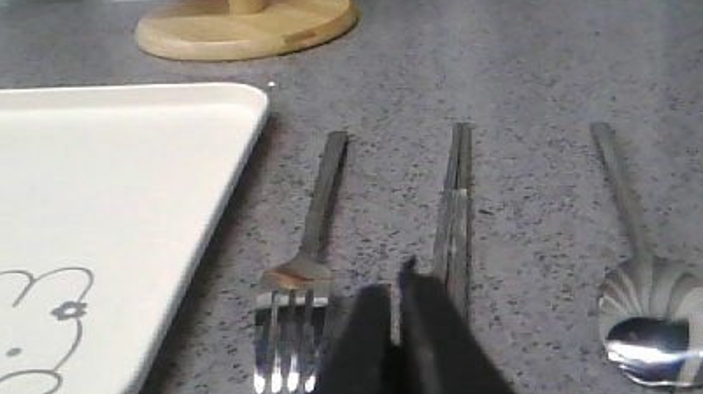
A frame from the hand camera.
Left or right: which direction should I push the plate at (18, 233) to widen its gap from the photo's centre line?
Answer:
left
If a waterline drawn on the image rose steadily from its bottom edge, which of the spoon at (661, 326) or the slim shiny handle at (314, 233) would it reach first?
Answer:
the spoon
Swiping on a touchscreen showing this image from the slim shiny handle at (314, 233) straight over to the spoon at (661, 326), would the swipe go left or right?
Answer:
right
Reading the picture downward from its upper edge, which comes last, the slim shiny handle at (314, 233) or the spoon at (661, 326)?
Answer:
the spoon
If a zoomed-in crop is centered on the slim shiny handle at (314, 233) and I want it on the spoon at (661, 326) instead, which way do I slide the crop, left or right?
Answer:
right
